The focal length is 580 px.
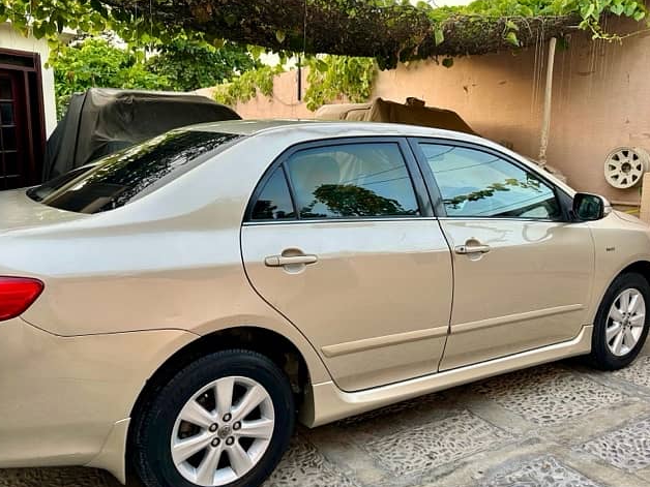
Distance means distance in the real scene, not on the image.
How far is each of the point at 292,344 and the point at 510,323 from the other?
1.35 m

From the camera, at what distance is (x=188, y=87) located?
76.7ft

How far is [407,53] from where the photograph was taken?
23.5 ft

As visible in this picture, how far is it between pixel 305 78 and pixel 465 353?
9781 mm

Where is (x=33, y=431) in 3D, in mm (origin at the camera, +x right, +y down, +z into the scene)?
(-991, 640, 1954)

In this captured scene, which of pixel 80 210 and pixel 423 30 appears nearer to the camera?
pixel 80 210

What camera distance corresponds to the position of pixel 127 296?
6.69ft

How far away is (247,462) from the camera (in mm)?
2372

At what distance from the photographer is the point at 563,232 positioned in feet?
11.1

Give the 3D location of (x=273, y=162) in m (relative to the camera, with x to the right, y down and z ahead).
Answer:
(-0.22, -0.35, 2.51)

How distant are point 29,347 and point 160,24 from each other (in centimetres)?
461

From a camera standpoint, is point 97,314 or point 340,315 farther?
point 340,315

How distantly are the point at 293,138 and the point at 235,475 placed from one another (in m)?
1.45

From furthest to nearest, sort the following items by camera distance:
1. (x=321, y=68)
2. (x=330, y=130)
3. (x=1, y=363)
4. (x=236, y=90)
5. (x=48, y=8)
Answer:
(x=236, y=90)
(x=321, y=68)
(x=48, y=8)
(x=330, y=130)
(x=1, y=363)

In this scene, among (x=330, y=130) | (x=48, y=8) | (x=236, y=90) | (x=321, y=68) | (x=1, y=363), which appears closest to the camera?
(x=1, y=363)

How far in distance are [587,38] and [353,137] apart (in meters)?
5.52

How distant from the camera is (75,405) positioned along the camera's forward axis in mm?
1990

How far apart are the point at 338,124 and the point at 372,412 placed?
1.59 m

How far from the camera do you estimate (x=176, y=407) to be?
217 cm

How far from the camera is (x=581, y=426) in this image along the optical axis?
3.14 m

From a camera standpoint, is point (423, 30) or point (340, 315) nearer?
point (340, 315)

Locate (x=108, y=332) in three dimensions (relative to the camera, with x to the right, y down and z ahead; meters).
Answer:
(-0.76, 0.31, 2.01)

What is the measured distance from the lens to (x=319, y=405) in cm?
258
